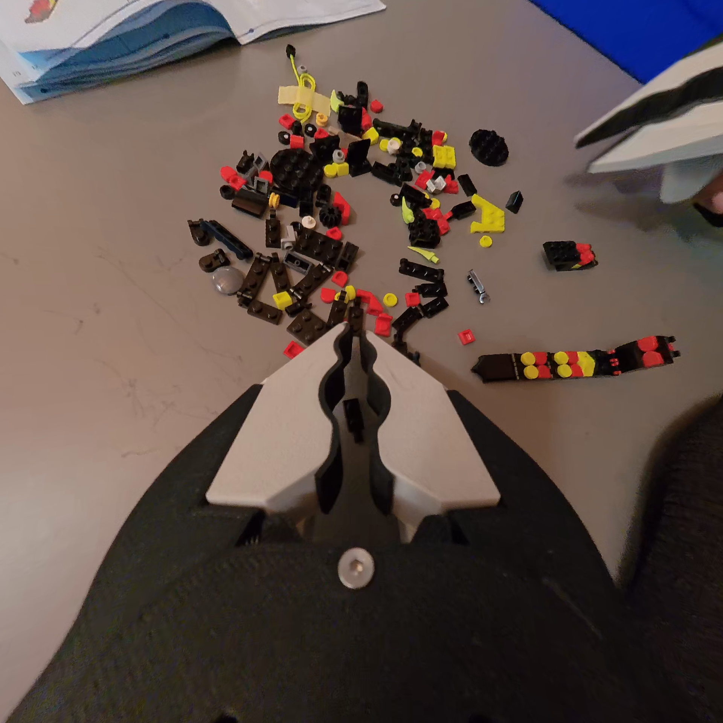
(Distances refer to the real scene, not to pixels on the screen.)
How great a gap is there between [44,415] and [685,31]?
21.61 inches

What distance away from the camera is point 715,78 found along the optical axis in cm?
17.5

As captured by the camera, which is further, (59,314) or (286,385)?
(59,314)

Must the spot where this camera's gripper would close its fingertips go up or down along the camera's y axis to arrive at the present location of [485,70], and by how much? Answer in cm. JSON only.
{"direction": "up", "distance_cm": 23.5}

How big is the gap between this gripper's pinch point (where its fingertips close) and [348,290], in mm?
30

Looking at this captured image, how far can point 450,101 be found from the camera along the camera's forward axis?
0.784 feet

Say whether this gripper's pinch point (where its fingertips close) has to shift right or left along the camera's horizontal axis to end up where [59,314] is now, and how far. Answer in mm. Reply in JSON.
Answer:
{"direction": "left", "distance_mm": 138}

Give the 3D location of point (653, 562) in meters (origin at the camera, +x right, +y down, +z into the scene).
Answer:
(0.156, 0.107, 0.162)

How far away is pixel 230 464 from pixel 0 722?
13.6cm

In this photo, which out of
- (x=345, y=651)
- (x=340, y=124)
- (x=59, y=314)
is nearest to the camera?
(x=345, y=651)

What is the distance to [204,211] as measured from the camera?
168 mm

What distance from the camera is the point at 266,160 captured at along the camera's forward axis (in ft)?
0.59

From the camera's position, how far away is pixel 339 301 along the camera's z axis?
0.16m

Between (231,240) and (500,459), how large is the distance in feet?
0.53

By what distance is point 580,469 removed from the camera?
7.02 inches

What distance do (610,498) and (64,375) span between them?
289mm

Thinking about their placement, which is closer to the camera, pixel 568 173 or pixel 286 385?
pixel 286 385

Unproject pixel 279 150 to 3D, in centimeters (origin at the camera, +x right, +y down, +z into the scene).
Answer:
(-4.9, -12.8, 18.4)

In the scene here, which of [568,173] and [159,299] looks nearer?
[159,299]

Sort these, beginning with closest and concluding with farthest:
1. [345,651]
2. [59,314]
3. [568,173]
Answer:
[345,651]
[59,314]
[568,173]

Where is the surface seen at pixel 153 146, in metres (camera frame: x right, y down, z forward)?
(-0.117, -0.121, 0.171)

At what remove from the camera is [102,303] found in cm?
14.4

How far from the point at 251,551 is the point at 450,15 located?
415 mm

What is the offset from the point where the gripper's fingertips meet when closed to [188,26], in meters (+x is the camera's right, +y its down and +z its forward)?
(-0.105, -0.188, 0.031)

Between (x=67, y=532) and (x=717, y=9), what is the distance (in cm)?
56.6

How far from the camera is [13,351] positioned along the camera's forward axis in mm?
131

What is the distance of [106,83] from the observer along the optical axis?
0.17 meters
